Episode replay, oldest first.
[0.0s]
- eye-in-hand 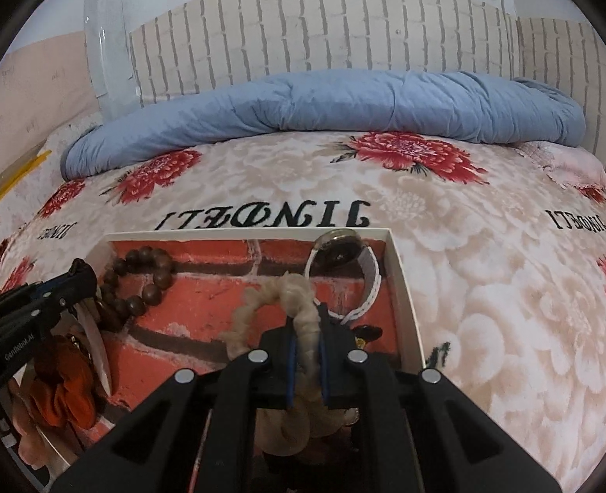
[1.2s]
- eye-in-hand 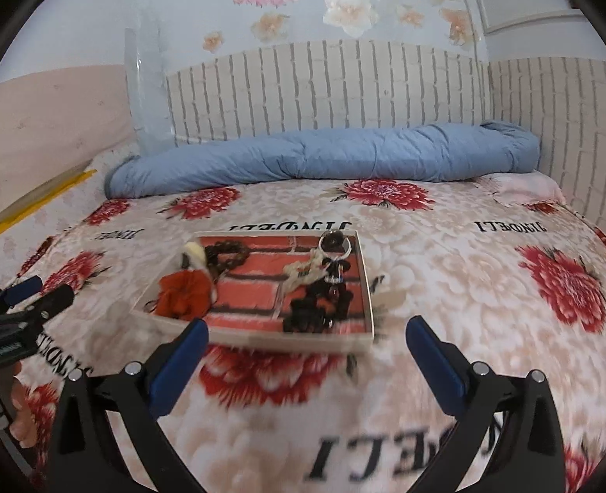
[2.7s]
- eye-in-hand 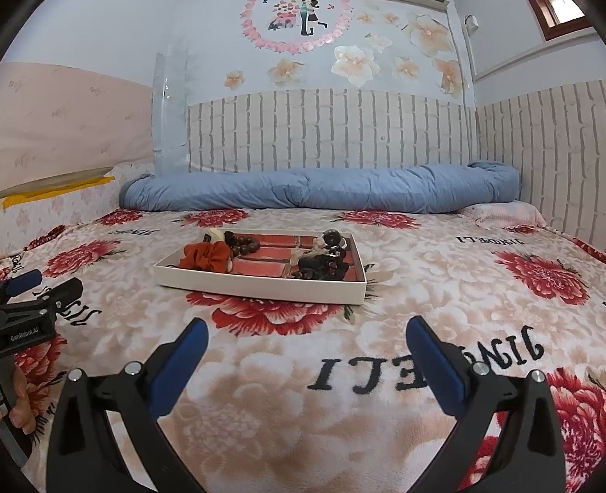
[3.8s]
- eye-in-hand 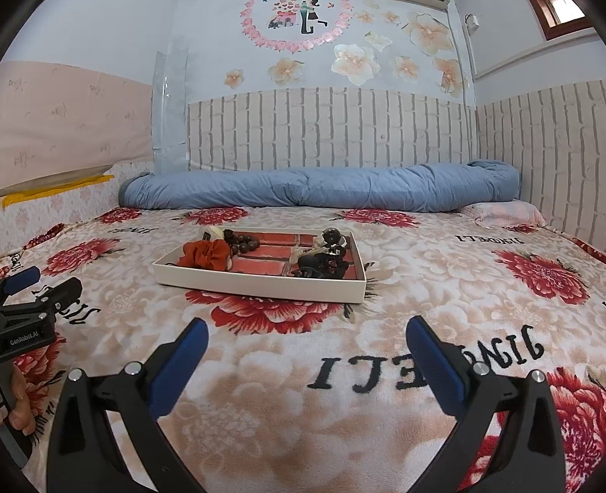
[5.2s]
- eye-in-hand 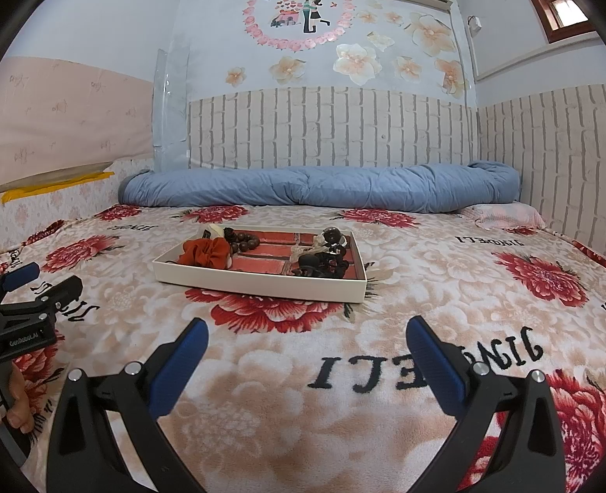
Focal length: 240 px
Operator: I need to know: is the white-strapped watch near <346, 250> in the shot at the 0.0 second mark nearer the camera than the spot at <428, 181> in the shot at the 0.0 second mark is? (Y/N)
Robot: Y
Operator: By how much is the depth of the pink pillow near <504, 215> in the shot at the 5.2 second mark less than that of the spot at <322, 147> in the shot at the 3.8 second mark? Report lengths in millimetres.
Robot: 568
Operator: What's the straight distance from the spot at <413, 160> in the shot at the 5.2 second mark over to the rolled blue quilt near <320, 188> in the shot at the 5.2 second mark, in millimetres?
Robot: 709
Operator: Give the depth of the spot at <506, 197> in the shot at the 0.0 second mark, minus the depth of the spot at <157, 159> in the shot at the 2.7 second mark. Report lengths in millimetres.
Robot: -1037
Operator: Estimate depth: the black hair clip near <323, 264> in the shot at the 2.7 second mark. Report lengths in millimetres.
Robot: 361
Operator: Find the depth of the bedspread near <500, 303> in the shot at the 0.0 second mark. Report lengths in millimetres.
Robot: 149
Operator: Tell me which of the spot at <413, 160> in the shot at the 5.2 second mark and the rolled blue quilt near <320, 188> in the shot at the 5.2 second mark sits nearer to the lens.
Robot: rolled blue quilt near <320, 188> in the shot at the 5.2 second mark
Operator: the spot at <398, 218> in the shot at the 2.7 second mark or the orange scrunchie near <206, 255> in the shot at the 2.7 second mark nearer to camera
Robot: orange scrunchie near <206, 255> in the shot at the 2.7 second mark
